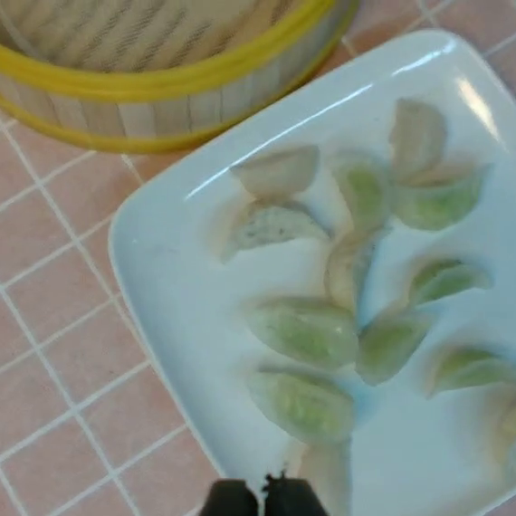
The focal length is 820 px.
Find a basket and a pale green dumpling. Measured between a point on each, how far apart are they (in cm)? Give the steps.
Basket: pixel (160, 109), depth ~ 41.5 cm
Pale green dumpling: pixel (301, 327), depth ~ 42.5 cm
Offset in the image plane ~ 13.2 cm
Depth offset = 42.5 - 41.5 = 1.0 cm
Distance = sqrt(offset in the image plane**2 + depth offset**2) = sqrt(13.2**2 + 1.0**2) = 13.2 cm
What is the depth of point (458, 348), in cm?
43.4
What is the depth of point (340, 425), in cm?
42.1
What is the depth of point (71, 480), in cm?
42.3
